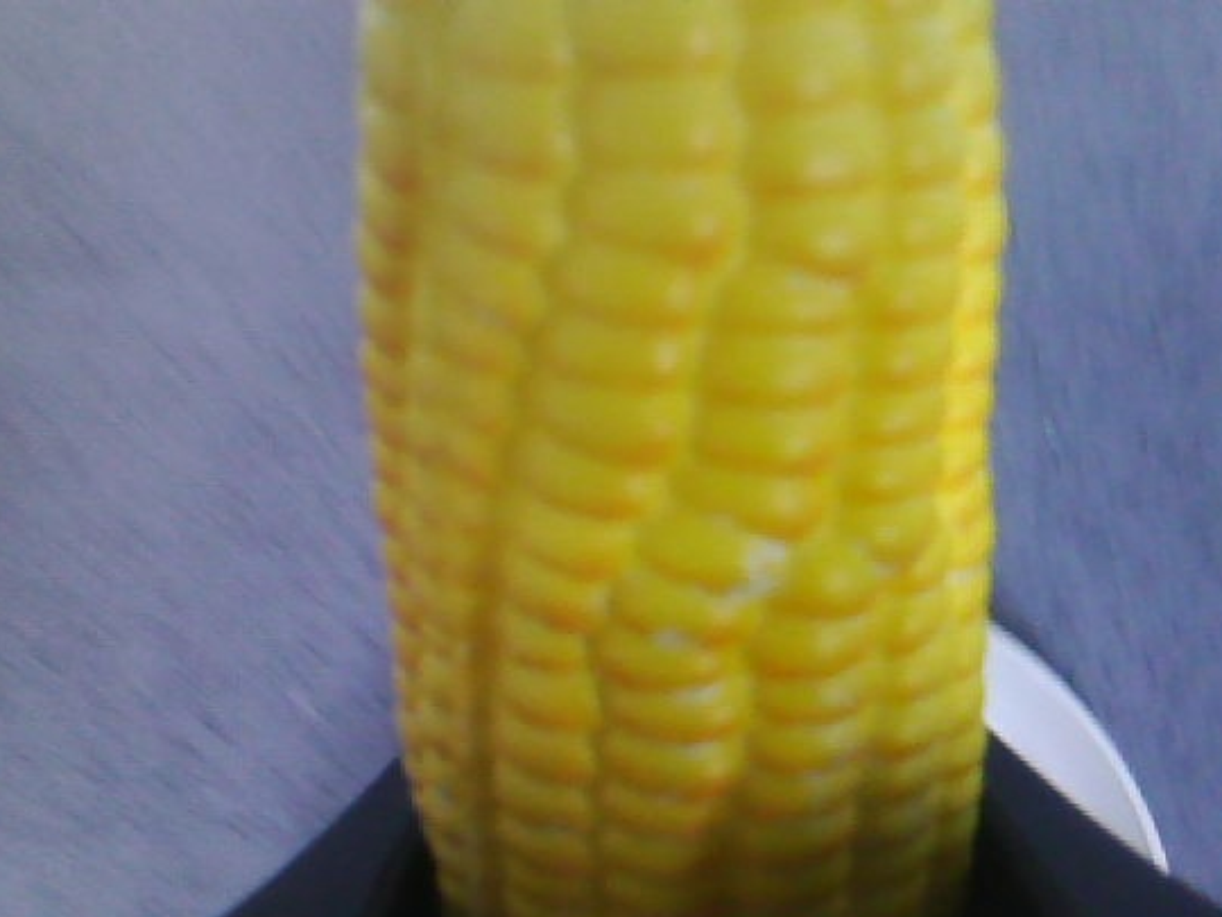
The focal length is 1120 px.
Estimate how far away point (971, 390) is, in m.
0.08
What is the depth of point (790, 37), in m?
0.07
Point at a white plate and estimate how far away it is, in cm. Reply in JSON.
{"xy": [1037, 714], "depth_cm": 30.4}
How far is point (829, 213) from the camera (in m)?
0.07
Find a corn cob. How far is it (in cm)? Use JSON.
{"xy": [680, 243], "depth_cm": 7.0}
